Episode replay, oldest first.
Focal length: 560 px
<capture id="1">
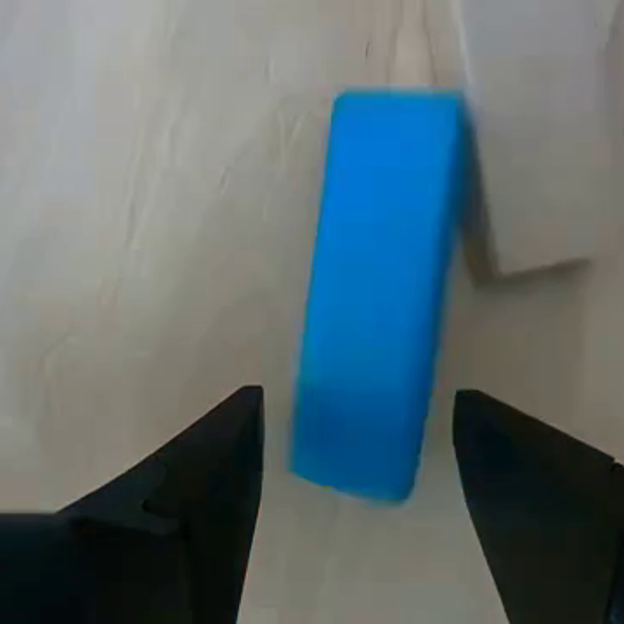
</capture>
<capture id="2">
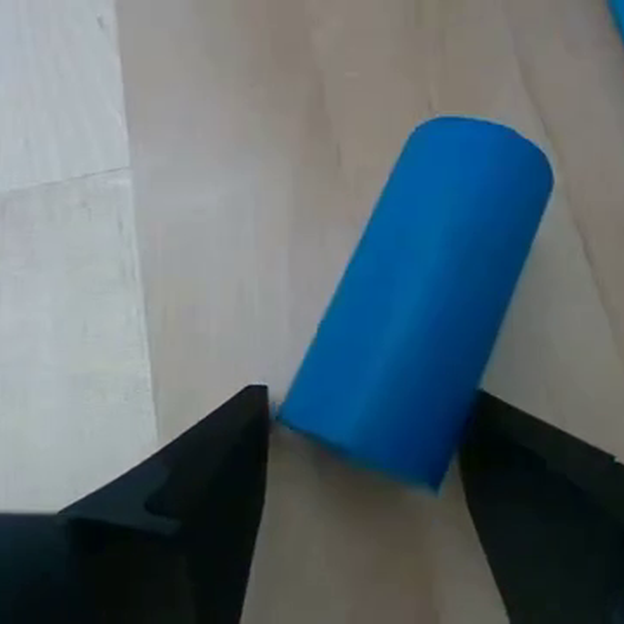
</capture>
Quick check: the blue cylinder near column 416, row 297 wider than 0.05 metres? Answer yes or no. no
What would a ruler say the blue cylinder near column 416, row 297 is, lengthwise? 0.059 metres
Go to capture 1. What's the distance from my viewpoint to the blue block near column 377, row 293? 0.098 metres
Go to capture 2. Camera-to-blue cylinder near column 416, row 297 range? 0.087 metres
